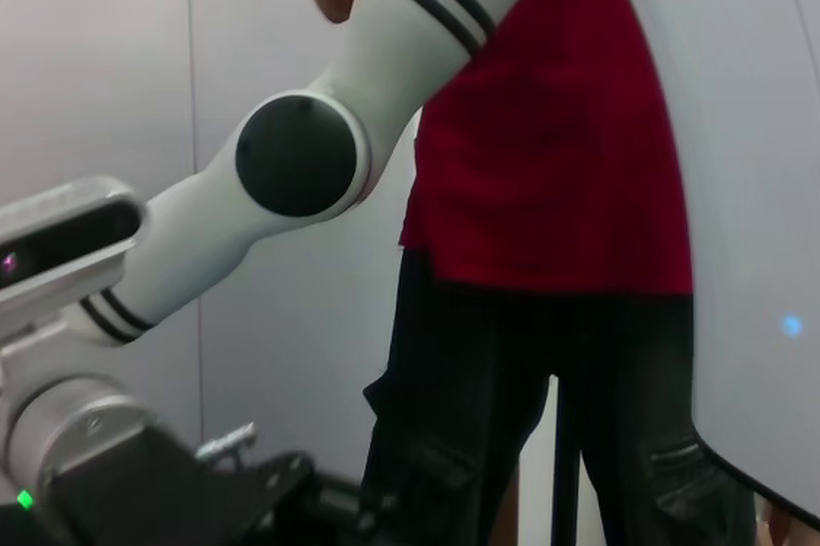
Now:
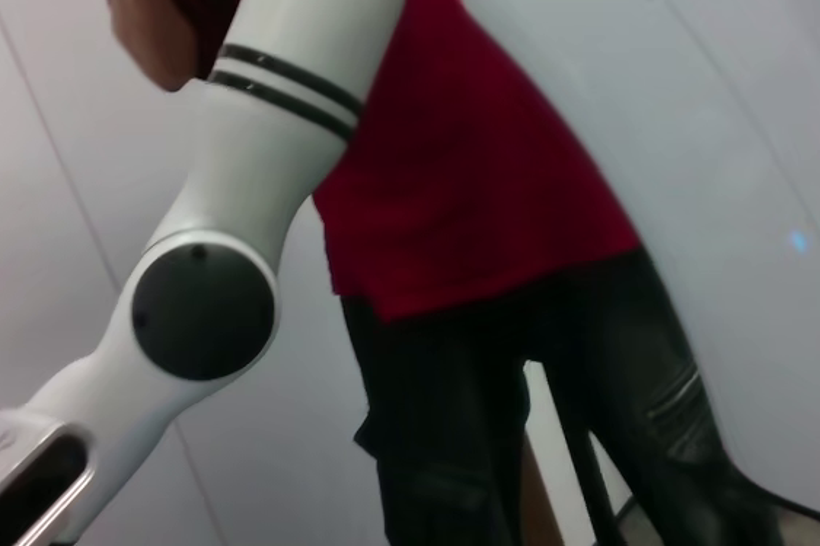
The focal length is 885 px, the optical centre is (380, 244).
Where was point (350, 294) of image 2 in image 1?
[414, 245]
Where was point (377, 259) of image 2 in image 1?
[447, 223]
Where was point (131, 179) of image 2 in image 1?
[252, 85]
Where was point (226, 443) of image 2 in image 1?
[249, 355]
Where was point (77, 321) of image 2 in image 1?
[160, 191]
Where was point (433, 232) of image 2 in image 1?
[508, 213]
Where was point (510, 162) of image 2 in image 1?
[604, 170]
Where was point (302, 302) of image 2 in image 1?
[363, 255]
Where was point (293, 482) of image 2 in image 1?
[296, 416]
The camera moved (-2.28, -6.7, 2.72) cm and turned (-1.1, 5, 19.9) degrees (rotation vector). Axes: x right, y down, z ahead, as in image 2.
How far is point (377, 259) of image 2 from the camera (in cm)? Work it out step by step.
Same point in image 1: (447, 223)
Lens distortion: small
Without the rotation = (447, 223) rotated by (1.1, -5, -19.9) degrees = (357, 198)
Disparity in y = 198 − 259 = -61 px
Pixels from centre = 198 − 244 = -46 px
Depth = (focal length × move down − pixels from centre × move ahead) / disparity = (885 × (-6.7) − (-46) × 2.72) / (-61) = (-5929.5 − (-125.12)) / (-61) = -5804.38 / (-61) = 95.2 cm
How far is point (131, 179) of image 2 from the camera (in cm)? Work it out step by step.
Same point in image 1: (252, 85)
Lens distortion: small
Without the rotation = (252, 85) rotated by (1.1, -5, -19.9) degrees = (122, 132)
Disparity in y = 132 − 179 = -47 px
Pixels from centre = 132 − 244 = -112 px
Depth = (focal length × move down − pixels from centre × move ahead) / disparity = (885 × (-6.7) − (-112) × 2.72) / (-47) = (-5929.5 − (-304.64)) / (-47) = -5624.86 / (-47) = 119.7 cm
